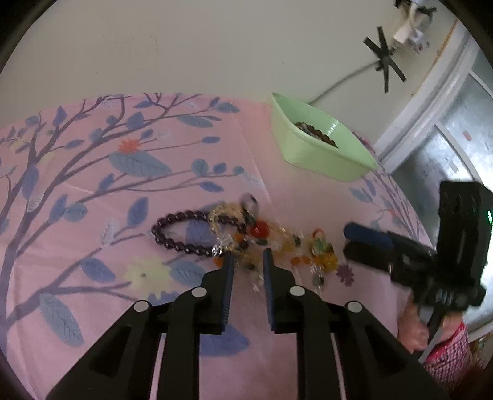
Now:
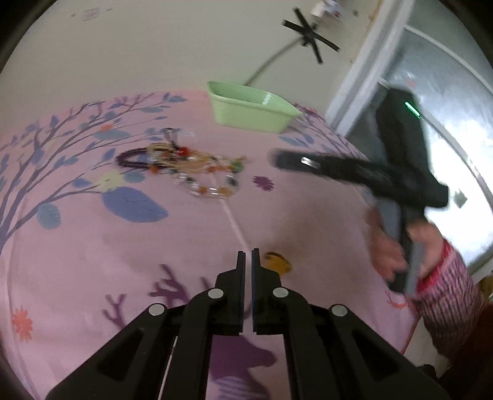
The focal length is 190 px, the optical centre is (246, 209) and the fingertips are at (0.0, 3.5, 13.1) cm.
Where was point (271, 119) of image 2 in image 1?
[349, 169]
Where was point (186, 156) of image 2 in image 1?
[264, 239]
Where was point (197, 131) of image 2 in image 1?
[262, 173]
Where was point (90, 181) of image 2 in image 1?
[112, 270]
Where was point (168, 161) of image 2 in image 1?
[240, 248]
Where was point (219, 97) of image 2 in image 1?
[299, 130]
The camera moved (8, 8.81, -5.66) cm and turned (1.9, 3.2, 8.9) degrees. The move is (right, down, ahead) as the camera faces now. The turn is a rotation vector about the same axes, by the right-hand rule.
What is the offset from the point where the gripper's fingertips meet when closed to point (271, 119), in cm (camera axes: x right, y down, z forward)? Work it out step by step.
Same point in image 1: (349, 169)
Lens distortion: too large to triangulate
Estimated depth ≈ 30.4 cm
Right of the camera ≈ 4.4 cm
Down from the camera ≈ -15.9 cm
Offset = (right, down, depth) - fingertips = (4.4, -15.9, 30.4) - (0.0, 3.5, 13.1) = (4.4, -19.4, 17.3) cm
Would the fingertips close on that exact spot? no
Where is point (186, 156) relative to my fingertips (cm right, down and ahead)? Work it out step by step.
Same point in image 1: (264, 239)
Lens distortion: small
Without the rotation = (264, 239) rotated by (-1.9, -3.2, -8.9) degrees = (258, 243)
Parallax in y = 243 - 156 = 87 px
Pixels from centre = 243 - 209 = 34 px
Depth = (focal length · move down - pixels from centre · move ahead) / parallax = (190 · 8.81 - 34 · (-5.66)) / 87 = (1673.9 - (-192.44)) / 87 = 1866.34 / 87 = 21.5 cm
Right of the camera ≈ -7.2 cm
Down from the camera ≈ -6.4 cm
Offset = (right, down, depth) - fingertips = (-7.2, -6.4, 21.5) - (0.0, 3.5, 13.1) = (-7.2, -9.9, 8.4) cm
Would the fingertips close on that exact spot? no
